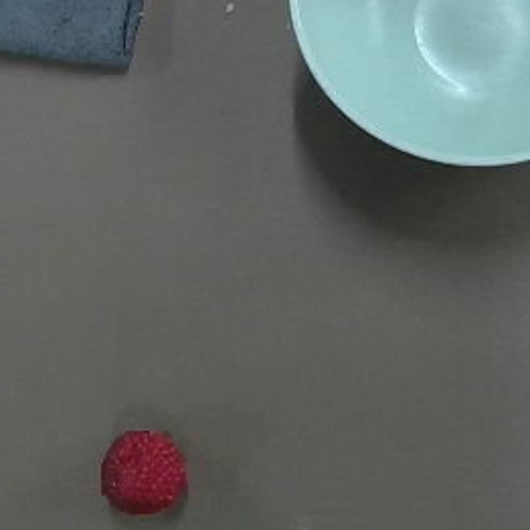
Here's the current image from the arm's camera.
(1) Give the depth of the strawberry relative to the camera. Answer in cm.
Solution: roughly 34.0 centimetres
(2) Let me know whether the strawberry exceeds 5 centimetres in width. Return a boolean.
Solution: false
